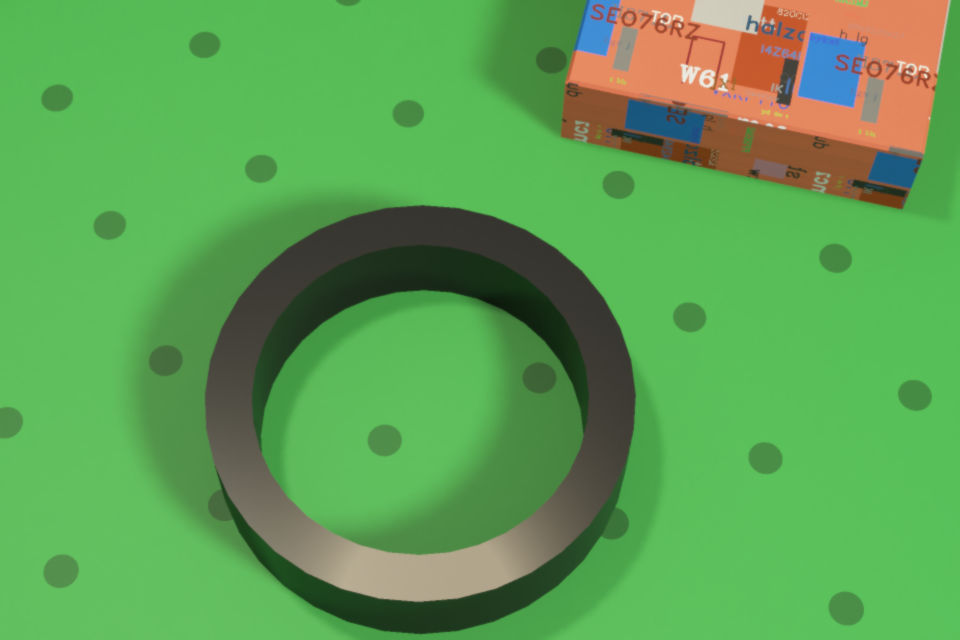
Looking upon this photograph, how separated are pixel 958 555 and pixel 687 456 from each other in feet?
0.216

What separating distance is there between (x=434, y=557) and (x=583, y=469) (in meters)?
0.039

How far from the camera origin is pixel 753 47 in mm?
502

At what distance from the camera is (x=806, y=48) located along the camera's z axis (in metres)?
0.502

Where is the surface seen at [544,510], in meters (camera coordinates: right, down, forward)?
(0.014, 0.042, 0.453)

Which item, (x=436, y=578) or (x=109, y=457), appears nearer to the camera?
(x=436, y=578)

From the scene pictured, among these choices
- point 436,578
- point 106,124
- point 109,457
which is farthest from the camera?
point 106,124

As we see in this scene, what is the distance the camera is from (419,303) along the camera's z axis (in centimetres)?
50.1

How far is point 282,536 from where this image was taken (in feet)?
1.476

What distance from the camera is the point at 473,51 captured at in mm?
533

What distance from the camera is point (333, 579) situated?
0.446m

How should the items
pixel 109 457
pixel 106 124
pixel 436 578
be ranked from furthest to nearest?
pixel 106 124
pixel 109 457
pixel 436 578

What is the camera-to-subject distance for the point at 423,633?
18.32 inches

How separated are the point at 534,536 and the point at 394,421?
0.055 metres

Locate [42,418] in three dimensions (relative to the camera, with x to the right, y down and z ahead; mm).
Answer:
(-103, 23, 488)

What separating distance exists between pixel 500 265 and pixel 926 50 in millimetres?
118

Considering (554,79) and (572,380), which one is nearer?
(572,380)

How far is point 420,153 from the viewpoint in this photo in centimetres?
51.9

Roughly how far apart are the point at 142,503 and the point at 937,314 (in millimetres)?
196

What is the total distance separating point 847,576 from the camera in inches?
18.59

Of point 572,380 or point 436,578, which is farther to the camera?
point 572,380

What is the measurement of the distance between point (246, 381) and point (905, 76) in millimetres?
175

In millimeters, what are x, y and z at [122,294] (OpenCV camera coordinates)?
(-87, -6, 502)
